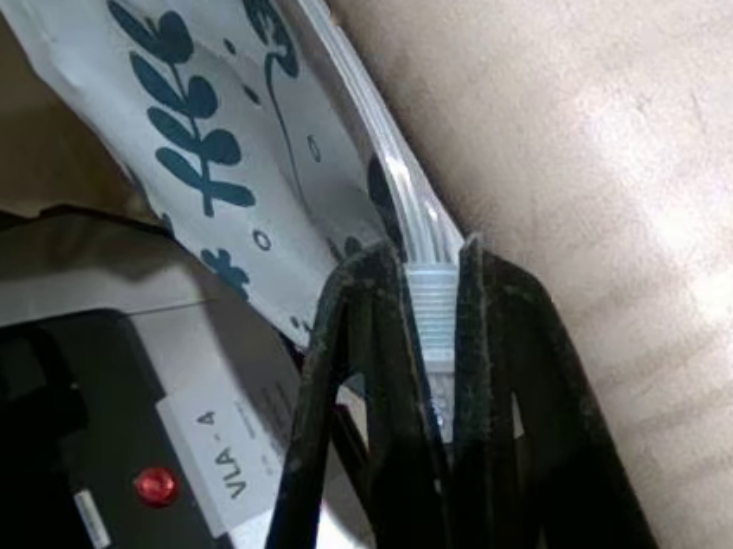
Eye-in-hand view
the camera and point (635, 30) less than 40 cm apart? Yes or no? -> yes
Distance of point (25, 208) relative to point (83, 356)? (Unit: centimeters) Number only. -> 41.6
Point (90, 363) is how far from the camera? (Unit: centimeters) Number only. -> 83.1
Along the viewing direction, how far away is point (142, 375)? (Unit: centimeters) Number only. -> 81.9
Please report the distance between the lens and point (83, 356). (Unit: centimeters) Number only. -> 83.3
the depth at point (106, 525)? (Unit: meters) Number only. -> 0.802
